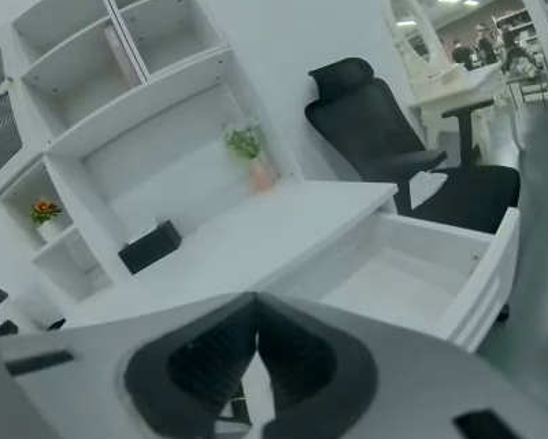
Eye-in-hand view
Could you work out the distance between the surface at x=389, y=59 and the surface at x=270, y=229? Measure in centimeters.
Around 141.8 cm, point to point.
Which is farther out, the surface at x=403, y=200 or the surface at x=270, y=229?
The surface at x=403, y=200, I'd say.
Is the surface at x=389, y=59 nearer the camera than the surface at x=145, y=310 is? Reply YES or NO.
NO
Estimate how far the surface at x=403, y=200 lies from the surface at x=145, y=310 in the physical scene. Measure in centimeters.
Approximately 70.8 cm.
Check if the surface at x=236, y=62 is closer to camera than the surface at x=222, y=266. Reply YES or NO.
NO
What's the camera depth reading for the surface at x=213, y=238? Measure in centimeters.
Its depth is about 60.5 cm.
